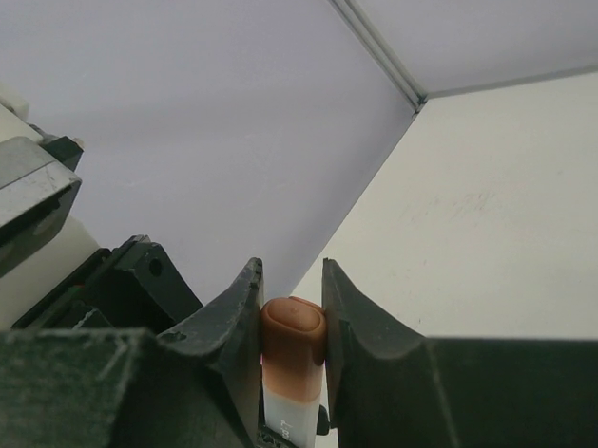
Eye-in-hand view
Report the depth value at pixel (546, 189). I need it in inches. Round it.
18 inches
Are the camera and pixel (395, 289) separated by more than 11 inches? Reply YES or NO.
YES
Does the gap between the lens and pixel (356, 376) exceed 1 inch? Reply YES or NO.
YES
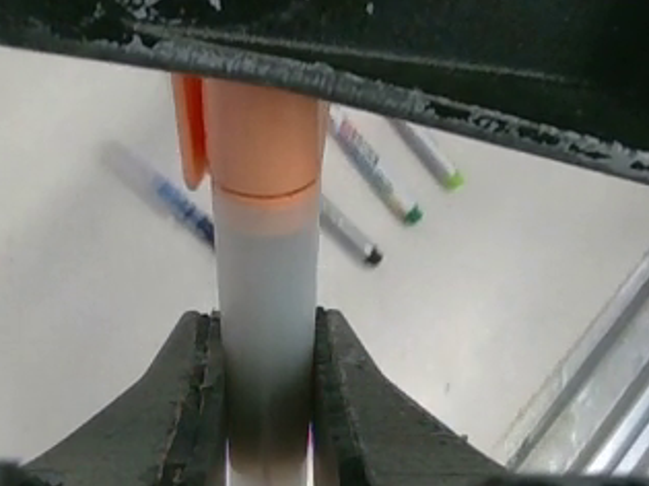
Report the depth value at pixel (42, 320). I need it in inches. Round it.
15 inches
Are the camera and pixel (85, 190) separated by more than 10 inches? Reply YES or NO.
YES
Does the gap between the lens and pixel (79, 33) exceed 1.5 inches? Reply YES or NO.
YES
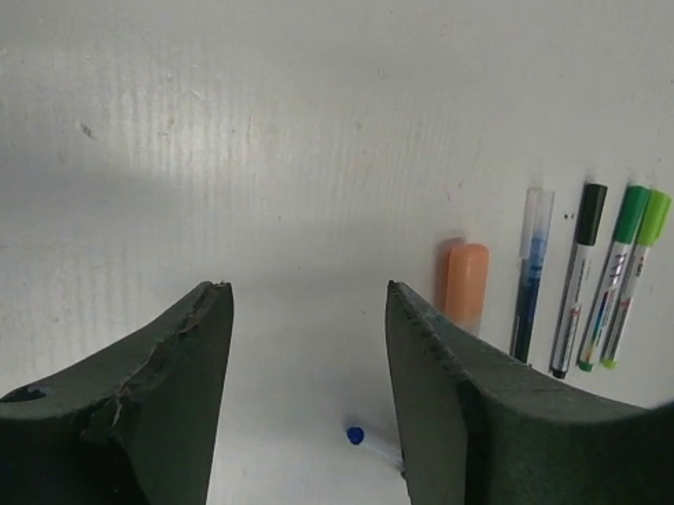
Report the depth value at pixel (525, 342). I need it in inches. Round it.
14 inches
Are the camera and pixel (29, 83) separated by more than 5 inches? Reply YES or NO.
YES
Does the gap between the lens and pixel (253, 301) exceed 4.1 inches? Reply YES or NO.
YES
